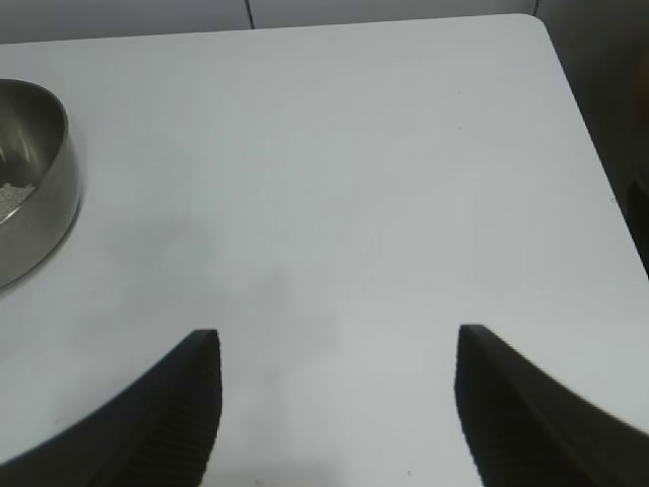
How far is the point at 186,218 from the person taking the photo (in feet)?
1.492

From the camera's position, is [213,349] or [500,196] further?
[500,196]

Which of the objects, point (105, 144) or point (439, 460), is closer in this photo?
point (439, 460)

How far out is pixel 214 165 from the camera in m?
0.498

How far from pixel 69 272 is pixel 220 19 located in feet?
1.290

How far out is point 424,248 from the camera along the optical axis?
0.428m

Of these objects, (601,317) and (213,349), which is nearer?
(213,349)

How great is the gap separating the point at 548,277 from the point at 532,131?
0.570 ft

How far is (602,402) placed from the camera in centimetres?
34.2

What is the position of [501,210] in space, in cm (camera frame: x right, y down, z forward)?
(15.0, -1.9, 45.1)

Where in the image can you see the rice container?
[30,183]

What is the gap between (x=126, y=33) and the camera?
67.9cm

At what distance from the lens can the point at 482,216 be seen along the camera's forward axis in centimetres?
44.8

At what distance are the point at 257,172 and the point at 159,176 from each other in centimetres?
9.1

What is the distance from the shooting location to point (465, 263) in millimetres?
417

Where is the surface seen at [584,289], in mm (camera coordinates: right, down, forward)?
(195, 44, 398)

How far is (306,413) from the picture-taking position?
1.122ft

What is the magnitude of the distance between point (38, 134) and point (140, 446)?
47.5 cm
